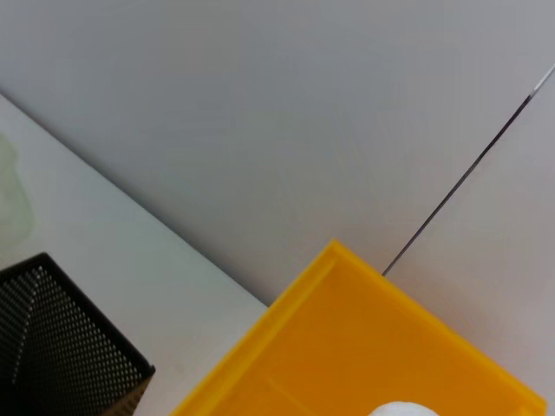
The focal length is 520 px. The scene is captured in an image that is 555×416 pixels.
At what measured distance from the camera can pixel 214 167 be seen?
0.38 meters

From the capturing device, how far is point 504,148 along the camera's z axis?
29.3cm

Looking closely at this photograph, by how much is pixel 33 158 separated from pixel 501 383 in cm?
36.4

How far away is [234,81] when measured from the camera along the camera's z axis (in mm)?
346

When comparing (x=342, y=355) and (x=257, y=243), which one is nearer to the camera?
(x=342, y=355)

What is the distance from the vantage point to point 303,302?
25.3 centimetres

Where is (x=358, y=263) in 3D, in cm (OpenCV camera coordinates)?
(4.1, 2.9, 28.6)

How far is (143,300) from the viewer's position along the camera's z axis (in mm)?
362

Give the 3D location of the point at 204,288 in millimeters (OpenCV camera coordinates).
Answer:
(-59, 59, 393)

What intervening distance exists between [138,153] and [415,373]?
0.856 ft

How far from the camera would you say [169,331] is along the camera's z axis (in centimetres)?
35.2

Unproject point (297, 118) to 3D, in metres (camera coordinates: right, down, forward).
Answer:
(0.009, -0.059, 0.337)

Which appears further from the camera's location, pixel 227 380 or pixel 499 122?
pixel 499 122

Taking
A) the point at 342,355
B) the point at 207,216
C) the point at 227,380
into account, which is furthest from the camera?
the point at 207,216

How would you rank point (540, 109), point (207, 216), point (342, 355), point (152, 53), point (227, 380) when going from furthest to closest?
point (207, 216), point (152, 53), point (342, 355), point (540, 109), point (227, 380)

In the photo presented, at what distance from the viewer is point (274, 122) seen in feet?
1.13

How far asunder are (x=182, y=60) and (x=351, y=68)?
0.399 ft

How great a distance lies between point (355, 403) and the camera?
330mm

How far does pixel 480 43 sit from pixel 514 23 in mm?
18

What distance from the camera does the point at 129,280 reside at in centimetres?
36.9

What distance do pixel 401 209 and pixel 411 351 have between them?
0.09 metres

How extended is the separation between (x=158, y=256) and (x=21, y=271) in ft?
0.60

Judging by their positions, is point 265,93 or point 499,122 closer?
point 499,122
